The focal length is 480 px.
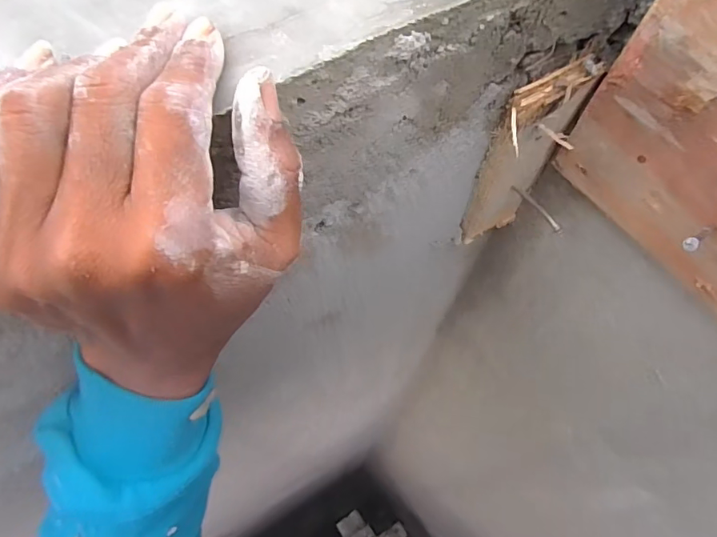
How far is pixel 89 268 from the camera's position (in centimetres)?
13.3

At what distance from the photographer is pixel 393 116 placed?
22.3cm

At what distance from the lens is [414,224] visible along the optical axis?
34.6 centimetres

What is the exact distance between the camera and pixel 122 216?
13.7 centimetres

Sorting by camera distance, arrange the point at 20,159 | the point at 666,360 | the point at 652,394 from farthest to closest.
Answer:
the point at 652,394
the point at 666,360
the point at 20,159

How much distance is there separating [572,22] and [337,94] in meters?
0.138

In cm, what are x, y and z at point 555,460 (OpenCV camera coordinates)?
(27.3, 26.6, 67.0)

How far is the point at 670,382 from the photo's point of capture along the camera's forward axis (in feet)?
1.251

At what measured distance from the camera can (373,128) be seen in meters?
0.221

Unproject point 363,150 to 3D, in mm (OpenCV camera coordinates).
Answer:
(3, -57, 233)

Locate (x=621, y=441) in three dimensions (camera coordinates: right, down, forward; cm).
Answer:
(27.4, 18.0, 50.5)

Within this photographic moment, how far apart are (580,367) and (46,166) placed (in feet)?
1.599

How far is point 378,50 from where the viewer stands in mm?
189

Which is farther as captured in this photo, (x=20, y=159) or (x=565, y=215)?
(x=565, y=215)

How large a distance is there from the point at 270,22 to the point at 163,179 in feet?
0.287

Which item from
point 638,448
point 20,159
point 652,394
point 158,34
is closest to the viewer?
point 20,159

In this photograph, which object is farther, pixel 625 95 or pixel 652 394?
pixel 652 394

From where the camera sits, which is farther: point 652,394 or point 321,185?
point 652,394

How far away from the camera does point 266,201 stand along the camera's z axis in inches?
6.46

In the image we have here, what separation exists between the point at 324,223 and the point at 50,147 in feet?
0.495

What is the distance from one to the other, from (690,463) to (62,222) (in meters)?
0.512

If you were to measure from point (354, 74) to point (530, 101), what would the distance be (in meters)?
0.123

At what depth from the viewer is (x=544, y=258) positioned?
43.2cm
